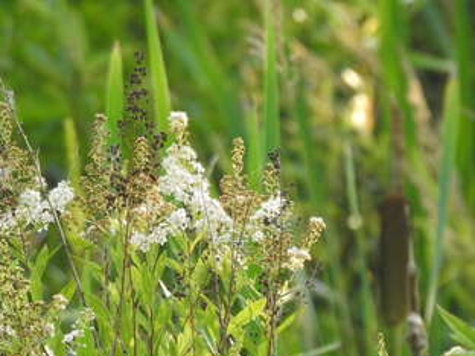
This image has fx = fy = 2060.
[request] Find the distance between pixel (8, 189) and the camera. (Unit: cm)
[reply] 195.7
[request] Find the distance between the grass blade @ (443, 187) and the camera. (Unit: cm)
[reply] 283.3
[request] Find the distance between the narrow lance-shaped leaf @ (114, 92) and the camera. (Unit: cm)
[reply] 232.8
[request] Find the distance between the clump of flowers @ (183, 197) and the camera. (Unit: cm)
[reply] 191.4
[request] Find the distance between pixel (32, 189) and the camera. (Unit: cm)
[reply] 197.3
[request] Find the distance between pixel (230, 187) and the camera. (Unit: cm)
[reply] 190.1
